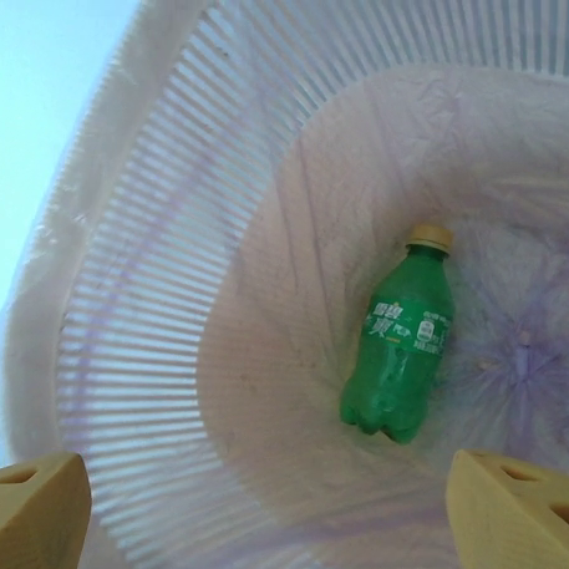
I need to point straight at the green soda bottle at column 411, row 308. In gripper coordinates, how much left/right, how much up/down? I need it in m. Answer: right by 0.101m; down by 0.086m
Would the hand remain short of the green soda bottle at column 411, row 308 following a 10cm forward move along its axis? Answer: yes
